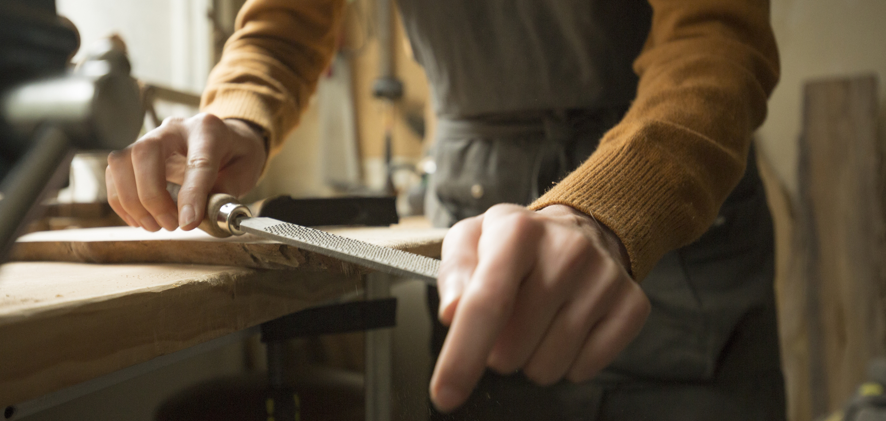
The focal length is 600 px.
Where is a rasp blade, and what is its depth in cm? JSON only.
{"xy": [346, 249], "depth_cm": 45.6}
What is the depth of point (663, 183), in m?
0.501
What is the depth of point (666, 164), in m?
0.510
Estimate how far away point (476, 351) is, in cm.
31.4
